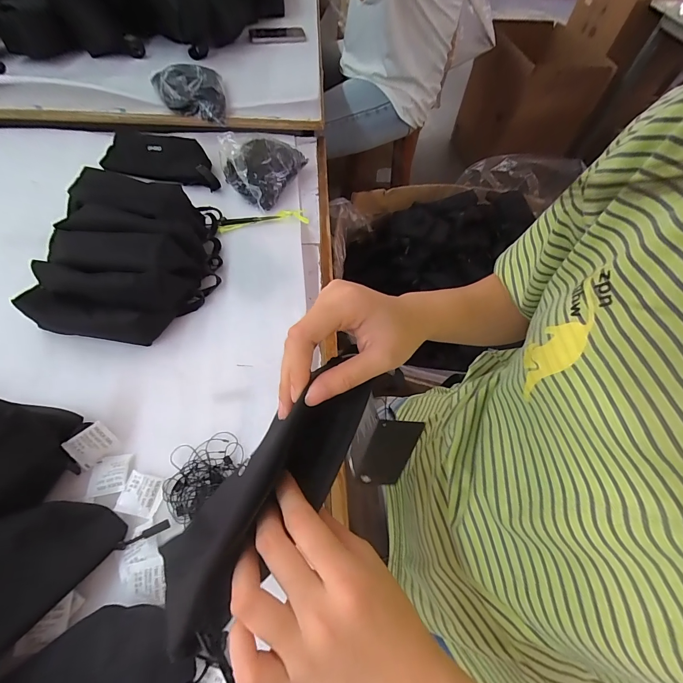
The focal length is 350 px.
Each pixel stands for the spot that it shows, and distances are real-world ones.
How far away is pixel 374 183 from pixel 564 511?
6.297 feet

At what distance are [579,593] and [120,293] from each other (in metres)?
0.517

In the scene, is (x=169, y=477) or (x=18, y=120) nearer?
(x=169, y=477)

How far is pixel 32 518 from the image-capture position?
31.4 centimetres

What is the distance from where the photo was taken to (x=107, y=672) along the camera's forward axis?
0.886 feet

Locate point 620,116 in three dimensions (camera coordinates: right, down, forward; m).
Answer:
(1.412, -1.137, 1.765)

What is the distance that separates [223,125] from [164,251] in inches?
16.20

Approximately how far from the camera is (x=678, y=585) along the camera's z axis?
0.556ft

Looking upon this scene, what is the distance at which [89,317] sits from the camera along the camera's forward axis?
42.9 centimetres

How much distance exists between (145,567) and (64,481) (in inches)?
5.30

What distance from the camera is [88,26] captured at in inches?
30.33

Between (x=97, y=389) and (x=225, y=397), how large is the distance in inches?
6.21

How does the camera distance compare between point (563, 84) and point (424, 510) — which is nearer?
point (424, 510)

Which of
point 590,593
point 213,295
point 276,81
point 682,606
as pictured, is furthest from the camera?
point 276,81

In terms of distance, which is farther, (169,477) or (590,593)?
(169,477)

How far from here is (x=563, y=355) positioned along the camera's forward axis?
0.773 ft

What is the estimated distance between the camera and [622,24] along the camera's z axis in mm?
1564

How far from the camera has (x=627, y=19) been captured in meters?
1.550

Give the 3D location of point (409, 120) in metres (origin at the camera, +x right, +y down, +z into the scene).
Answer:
(0.201, -0.651, 1.028)

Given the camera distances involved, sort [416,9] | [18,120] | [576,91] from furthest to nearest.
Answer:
[576,91] > [416,9] > [18,120]

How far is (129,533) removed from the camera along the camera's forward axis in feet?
1.122

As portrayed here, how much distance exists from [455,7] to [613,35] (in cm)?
132.5

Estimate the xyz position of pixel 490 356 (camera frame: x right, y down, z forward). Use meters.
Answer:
(0.182, 0.019, 0.427)
